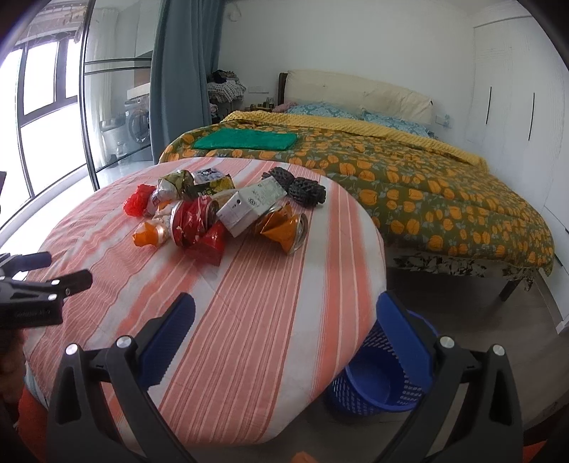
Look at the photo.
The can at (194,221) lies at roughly 9.7 inches from the camera.
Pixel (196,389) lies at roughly 5.2 inches from the camera.
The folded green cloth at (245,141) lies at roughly 29.2 inches from the camera.
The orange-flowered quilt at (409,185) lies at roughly 21.9 inches from the camera.
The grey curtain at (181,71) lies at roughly 53.5 inches from the camera.
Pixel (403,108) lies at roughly 70.9 inches from the camera.
